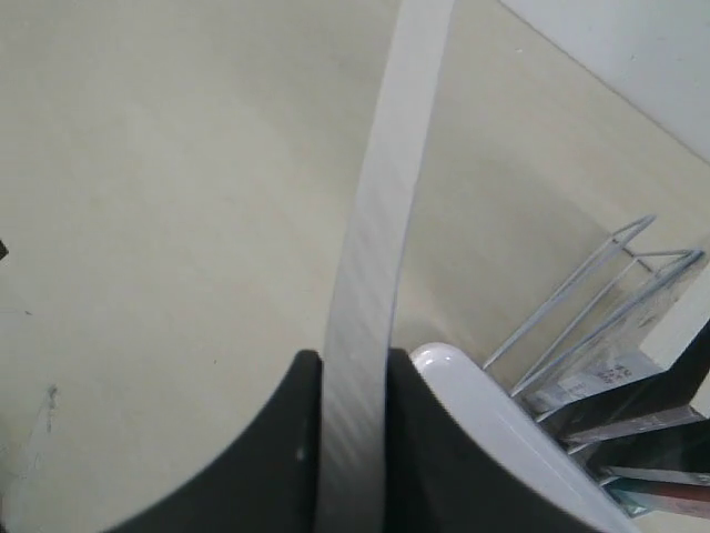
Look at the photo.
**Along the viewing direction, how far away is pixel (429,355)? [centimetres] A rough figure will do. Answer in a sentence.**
Looking through the camera, pixel (429,355) is about 48 centimetres away.

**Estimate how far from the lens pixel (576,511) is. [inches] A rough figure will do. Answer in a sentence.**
From the viewpoint of this photo, pixel (576,511) is 17 inches away.

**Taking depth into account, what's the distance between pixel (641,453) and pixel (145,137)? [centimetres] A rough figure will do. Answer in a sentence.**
Measured point to point, pixel (641,453) and pixel (145,137) are 53 centimetres apart.

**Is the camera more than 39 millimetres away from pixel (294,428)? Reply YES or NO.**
YES

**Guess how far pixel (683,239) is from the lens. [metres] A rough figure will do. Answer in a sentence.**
The estimated depth of pixel (683,239) from the camera is 0.54 metres.

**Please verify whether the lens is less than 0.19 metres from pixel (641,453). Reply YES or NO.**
NO

